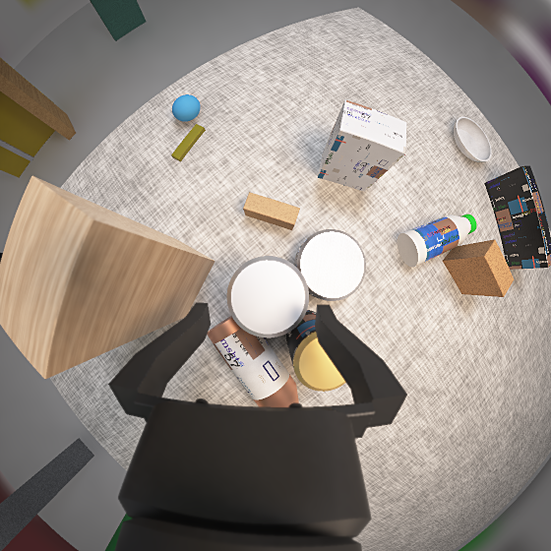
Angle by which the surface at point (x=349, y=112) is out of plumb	89 deg
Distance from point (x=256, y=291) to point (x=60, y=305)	139 mm
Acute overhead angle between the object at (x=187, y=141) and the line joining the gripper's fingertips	59 deg
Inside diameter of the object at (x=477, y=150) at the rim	87 mm
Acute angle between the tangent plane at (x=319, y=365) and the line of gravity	90 deg
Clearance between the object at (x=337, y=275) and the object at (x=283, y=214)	21 mm
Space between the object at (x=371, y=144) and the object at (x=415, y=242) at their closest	73 mm
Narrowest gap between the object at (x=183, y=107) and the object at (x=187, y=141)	10 mm
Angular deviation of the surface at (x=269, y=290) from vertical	90 deg
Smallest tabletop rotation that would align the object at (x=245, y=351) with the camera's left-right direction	57 deg
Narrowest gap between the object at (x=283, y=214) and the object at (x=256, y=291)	49 mm
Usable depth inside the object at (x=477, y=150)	24 mm
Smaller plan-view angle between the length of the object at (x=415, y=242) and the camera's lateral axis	21 deg
